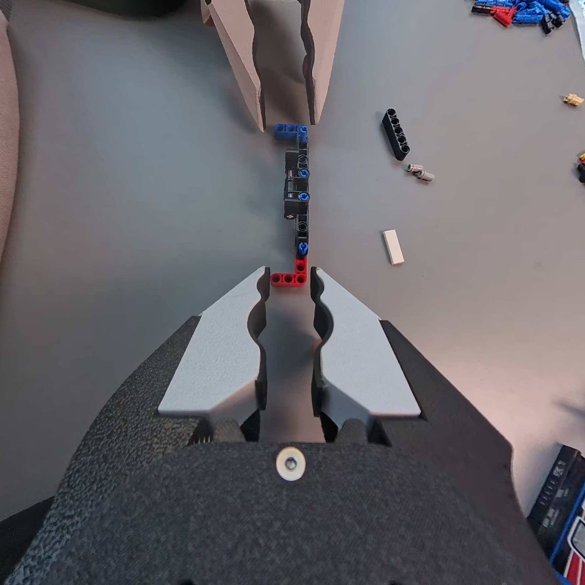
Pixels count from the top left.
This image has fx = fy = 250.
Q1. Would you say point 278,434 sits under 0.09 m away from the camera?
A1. No

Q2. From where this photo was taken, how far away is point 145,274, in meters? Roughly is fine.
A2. The depth is 0.16 m.

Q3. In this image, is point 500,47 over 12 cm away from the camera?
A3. Yes

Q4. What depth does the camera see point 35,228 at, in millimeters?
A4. Maybe 162 mm.

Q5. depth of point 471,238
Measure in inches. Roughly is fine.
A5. Roughly 7 in.

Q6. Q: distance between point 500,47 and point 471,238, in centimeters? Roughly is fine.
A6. Roughly 18 cm in a straight line.

